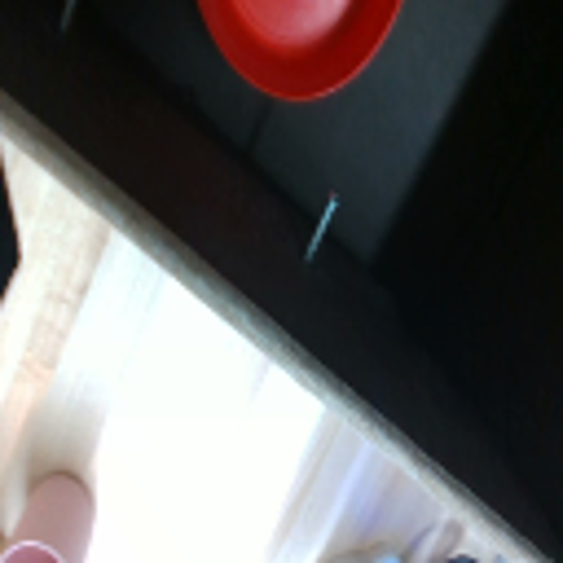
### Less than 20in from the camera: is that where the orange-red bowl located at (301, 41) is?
yes

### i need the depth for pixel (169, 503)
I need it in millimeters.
about 499mm

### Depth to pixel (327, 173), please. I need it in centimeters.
about 34.8cm

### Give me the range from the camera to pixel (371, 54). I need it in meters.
about 0.292m

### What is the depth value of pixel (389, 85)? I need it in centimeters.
about 33.6cm

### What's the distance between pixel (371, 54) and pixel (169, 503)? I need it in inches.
about 13.9in

